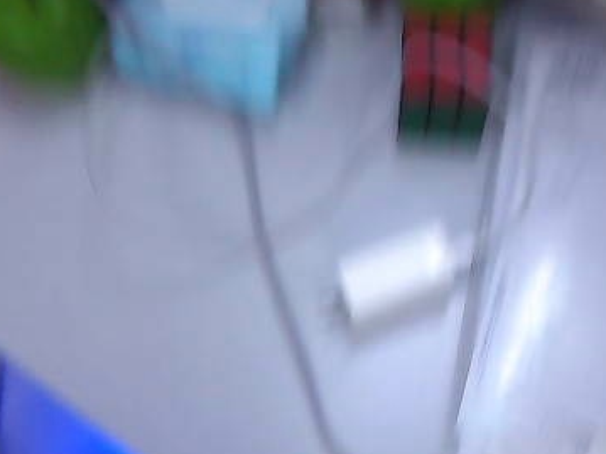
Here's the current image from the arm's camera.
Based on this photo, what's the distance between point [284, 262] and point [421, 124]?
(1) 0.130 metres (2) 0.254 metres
1

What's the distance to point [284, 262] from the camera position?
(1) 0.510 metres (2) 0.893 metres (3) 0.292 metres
1

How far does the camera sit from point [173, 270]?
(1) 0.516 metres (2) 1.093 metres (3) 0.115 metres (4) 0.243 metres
1

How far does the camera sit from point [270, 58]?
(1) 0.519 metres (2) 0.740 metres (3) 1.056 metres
1

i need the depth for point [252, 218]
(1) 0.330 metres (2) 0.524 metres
2

